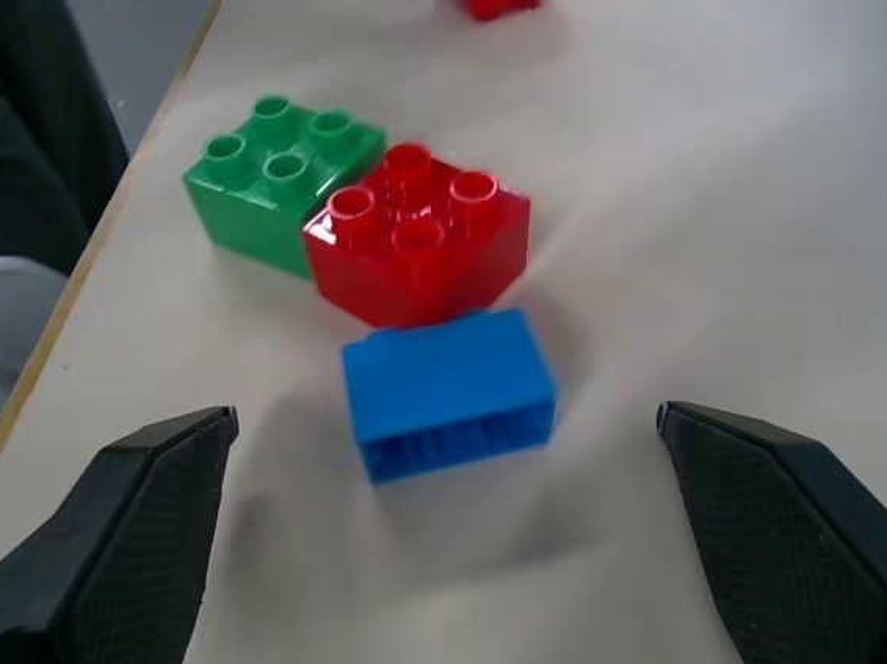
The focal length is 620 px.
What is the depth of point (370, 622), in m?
0.091
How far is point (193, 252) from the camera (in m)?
0.142
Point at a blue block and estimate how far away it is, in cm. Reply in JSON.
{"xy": [447, 393], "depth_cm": 9.5}
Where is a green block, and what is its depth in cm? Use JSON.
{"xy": [278, 176], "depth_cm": 12.2}
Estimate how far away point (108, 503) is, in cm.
6.5
